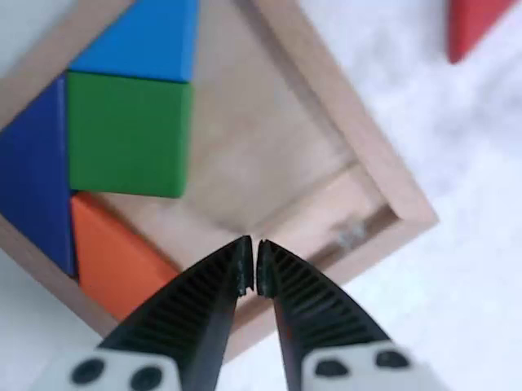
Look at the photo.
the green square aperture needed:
3 centimeters
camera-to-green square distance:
11 centimeters
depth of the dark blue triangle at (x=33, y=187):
12 centimeters
